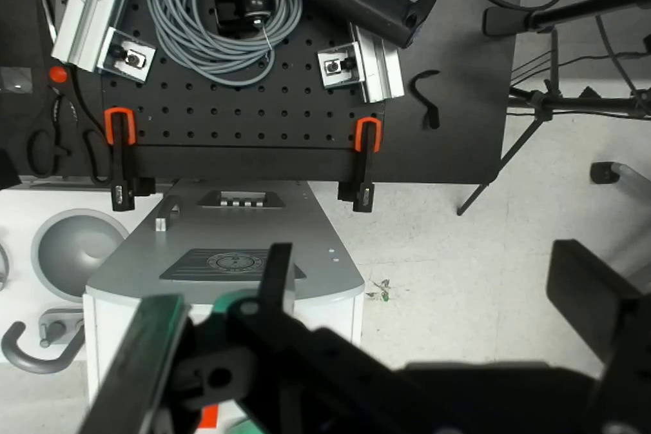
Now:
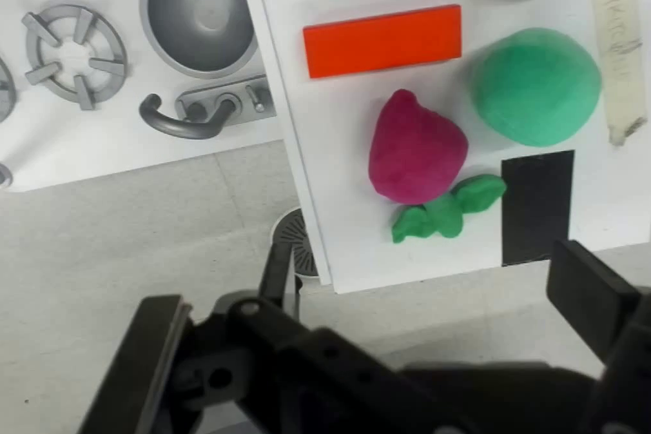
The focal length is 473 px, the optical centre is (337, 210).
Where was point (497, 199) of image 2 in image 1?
out of view
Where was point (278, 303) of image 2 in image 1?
on the gripper
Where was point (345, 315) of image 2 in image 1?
out of view
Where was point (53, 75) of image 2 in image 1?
out of view
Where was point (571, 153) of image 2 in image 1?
out of view
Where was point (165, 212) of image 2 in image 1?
[4, 369]
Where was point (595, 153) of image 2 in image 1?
out of view
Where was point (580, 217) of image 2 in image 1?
out of view
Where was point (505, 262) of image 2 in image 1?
out of view
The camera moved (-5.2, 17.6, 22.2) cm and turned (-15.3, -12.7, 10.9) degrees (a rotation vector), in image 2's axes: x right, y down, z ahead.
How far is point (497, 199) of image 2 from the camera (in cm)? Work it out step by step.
Match in image 1: out of view, so can't triangulate
Depth by eye ≈ 33.6 cm
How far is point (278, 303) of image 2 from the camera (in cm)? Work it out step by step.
Match in image 1: it moves with the camera, so can't triangulate
Depth by eye ≈ 12.6 cm
